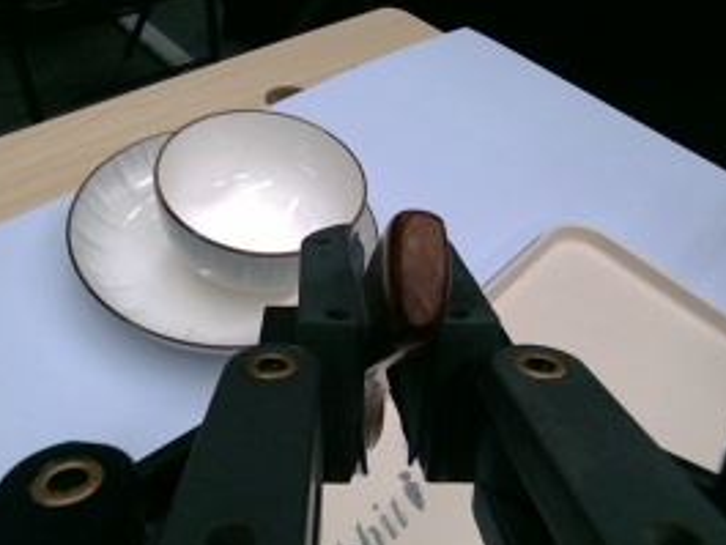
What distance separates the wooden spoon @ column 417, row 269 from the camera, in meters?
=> 0.088
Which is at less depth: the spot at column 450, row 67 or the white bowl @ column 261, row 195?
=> white bowl @ column 261, row 195
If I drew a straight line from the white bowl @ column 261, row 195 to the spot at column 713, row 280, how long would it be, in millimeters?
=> 347
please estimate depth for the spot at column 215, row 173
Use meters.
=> 0.351
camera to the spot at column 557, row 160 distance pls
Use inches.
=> 20.8
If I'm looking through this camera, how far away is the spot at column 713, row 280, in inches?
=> 18.3
